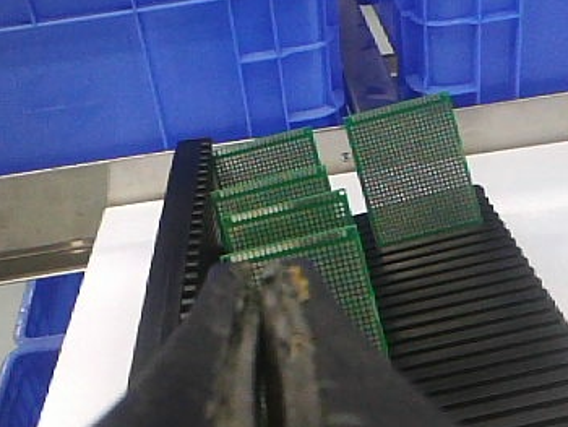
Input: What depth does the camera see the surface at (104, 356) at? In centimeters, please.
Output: 44.0cm
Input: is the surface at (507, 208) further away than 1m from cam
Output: no
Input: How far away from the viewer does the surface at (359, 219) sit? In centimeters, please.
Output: 47.6cm
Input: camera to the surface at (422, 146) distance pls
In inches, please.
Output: 17.2in
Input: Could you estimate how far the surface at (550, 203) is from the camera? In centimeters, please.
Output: 52.0cm
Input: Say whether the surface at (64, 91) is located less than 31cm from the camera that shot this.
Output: no
